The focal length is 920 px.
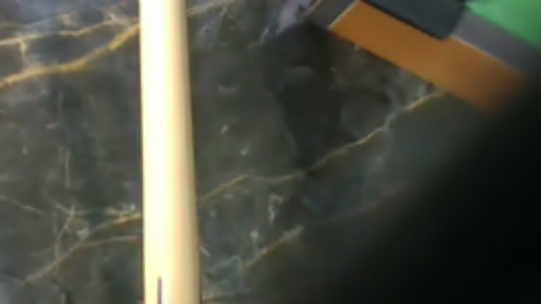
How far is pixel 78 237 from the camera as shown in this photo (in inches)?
13.26

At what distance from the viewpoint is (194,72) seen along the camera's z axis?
34.5cm

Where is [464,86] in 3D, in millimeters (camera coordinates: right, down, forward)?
(69, -23, 334)

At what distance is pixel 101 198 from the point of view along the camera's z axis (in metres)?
0.34

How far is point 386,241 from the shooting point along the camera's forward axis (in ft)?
1.13

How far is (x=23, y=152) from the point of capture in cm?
33.6

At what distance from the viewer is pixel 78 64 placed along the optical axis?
13.38 inches

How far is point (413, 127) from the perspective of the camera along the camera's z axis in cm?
35.4

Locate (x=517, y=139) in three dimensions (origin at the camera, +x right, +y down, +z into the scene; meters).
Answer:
(0.090, -0.005, 0.347)

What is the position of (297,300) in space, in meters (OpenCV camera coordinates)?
(0.010, 0.055, 0.341)

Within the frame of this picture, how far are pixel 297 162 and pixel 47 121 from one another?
95 mm

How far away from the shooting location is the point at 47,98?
1.108ft

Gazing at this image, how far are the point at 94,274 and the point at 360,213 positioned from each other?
0.333 feet

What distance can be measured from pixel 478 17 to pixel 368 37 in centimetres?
5.8

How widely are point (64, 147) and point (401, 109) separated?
0.13 m

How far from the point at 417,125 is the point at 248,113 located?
0.211 ft

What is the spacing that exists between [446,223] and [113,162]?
124 millimetres

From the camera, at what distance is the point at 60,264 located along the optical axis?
1.101 feet
